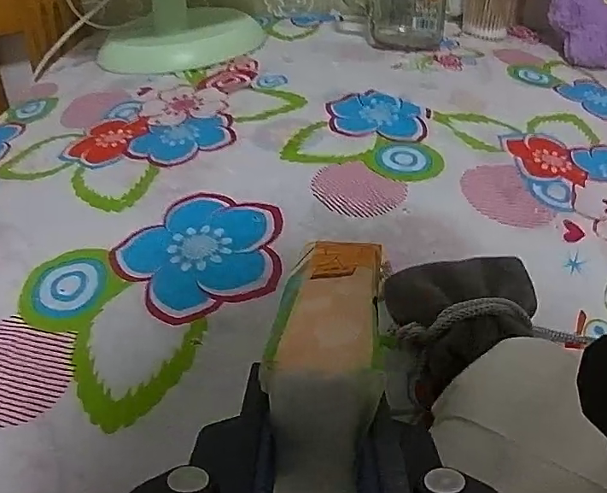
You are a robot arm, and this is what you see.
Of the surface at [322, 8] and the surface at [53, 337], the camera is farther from the surface at [322, 8].
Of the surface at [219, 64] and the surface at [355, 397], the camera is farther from the surface at [219, 64].
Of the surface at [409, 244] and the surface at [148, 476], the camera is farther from the surface at [409, 244].
